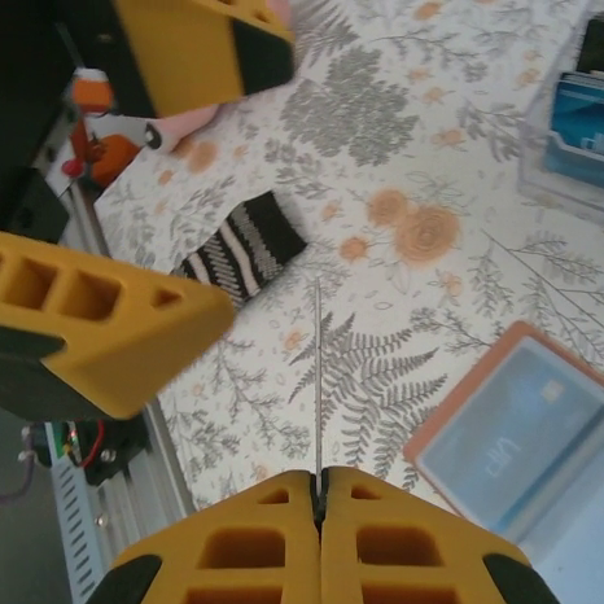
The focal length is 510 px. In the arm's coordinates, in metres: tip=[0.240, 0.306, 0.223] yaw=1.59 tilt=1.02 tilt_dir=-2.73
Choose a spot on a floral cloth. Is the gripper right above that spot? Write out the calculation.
Floral cloth: at (386, 149)
Spot straight below the gripper: (535, 532)
Error right in the picture ≈ -0.063 m
Error up in the picture ≈ 0.276 m
Picture right, in the arm's axes = (cos(yaw), sin(yaw)) = (cos(1.59), sin(1.59)) = (-0.019, 1.000)
Picture up, in the arm's axes = (-sin(yaw), cos(yaw)) = (-1.000, -0.019)
Move = error right × picture right + error up × picture up = -0.063 × (-0.019, 1.000) + 0.276 × (-1.000, -0.019) = (-0.275, -0.068) m
Goal = tip + move = (0.240, 0.306) + (-0.275, -0.068) = (-0.035, 0.238) m
Distance to move = √((-0.275)² + (-0.068)²) = 0.283 m
Lined up (within 0.02 m)? 0.283 ≥ 0.02, so no
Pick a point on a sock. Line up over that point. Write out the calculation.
Sock: at (254, 245)
Spot straight below the gripper: (535, 532)
Error right in the picture ≈ -0.178 m
Error up in the picture ≈ 0.219 m
Picture right, in the arm's axes = (cos(yaw), sin(yaw)) = (cos(1.59), sin(1.59)) = (-0.019, 1.000)
Picture up, in the arm's axes = (-sin(yaw), cos(yaw)) = (-1.000, -0.019)
Move = error right × picture right + error up × picture up = -0.178 × (-0.019, 1.000) + 0.219 × (-1.000, -0.019) = (-0.216, -0.182) m
Goal = tip + move = (0.240, 0.306) + (-0.216, -0.182) = (0.024, 0.124) m
Distance to move = √((-0.216)² + (-0.182)²) = 0.282 m
Lined up before the move (within 0.02 m)? 0.282 ≥ 0.02, so no
